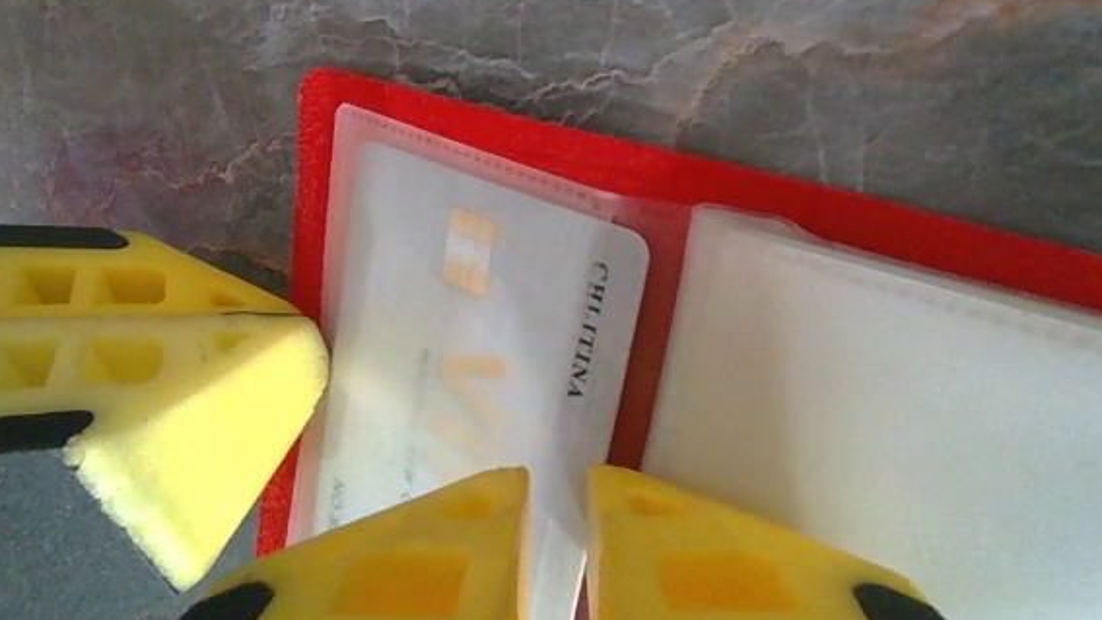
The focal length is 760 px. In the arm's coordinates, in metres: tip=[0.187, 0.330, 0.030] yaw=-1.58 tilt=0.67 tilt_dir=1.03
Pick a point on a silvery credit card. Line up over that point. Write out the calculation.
Silvery credit card: at (475, 343)
Where the gripper would land: (581, 489)
Offset right in the picture ≈ -0.018 m
Offset up in the picture ≈ 0.016 m
Picture right, in the arm's axes = (cos(yaw), sin(yaw)) = (cos(-1.58), sin(-1.58)) = (-0.009, -1.000)
Picture up, in the arm's axes = (-sin(yaw), cos(yaw)) = (1.000, -0.009)
Move = offset right × picture right + offset up × picture up = -0.018 × (-0.009, -1.000) + 0.016 × (1.000, -0.009) = (0.016, 0.018) m
Target = tip + move = (0.187, 0.330) + (0.016, 0.018) = (0.203, 0.348) m
Length of the move = √(0.016² + 0.018²) = 0.024 m
Lined up to begin with (within 0.02 m)? 0.024 ≥ 0.02, so no
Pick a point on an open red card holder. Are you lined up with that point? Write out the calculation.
Open red card holder: at (805, 212)
Where the gripper would land: (581, 489)
Offset right in the picture ≈ 0.025 m
Offset up in the picture ≈ 0.037 m
Picture right, in the arm's axes = (cos(yaw), sin(yaw)) = (cos(-1.58), sin(-1.58)) = (-0.009, -1.000)
Picture up, in the arm's axes = (-sin(yaw), cos(yaw)) = (1.000, -0.009)
Move = offset right × picture right + offset up × picture up = 0.025 × (-0.009, -1.000) + 0.037 × (1.000, -0.009) = (0.037, -0.025) m
Target = tip + move = (0.187, 0.330) + (0.037, -0.025) = (0.224, 0.305) m
Length of the move = √(0.037² + (-0.025)²) = 0.045 m
Lined up (within 0.02 m)? 0.045 ≥ 0.02, so no
